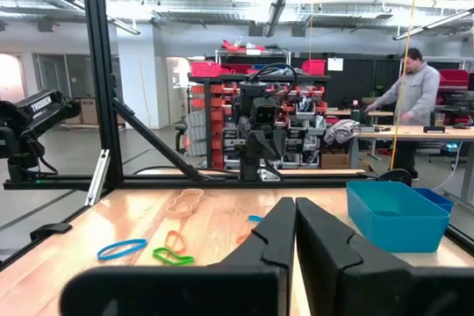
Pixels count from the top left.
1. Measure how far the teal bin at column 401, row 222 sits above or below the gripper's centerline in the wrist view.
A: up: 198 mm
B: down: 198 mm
B: down: 198 mm
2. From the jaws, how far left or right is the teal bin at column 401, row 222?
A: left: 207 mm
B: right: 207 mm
B: right: 207 mm
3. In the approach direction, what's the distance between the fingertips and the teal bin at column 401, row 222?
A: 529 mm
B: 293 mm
B: 293 mm
